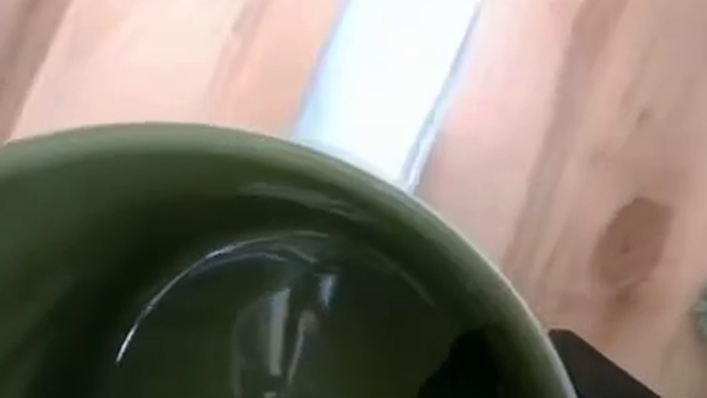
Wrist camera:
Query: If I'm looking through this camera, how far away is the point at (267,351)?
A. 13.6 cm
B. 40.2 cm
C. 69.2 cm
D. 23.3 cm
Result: A
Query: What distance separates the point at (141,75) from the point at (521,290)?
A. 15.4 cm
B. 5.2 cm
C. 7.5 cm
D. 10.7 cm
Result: D
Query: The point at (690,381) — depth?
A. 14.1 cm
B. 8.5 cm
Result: A
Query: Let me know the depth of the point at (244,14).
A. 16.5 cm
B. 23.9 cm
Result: A
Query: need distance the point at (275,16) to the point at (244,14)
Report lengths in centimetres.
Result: 0.7 cm
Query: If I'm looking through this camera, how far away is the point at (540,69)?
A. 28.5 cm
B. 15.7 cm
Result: B
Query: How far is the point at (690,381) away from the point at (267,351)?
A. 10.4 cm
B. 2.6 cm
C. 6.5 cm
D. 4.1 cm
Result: A
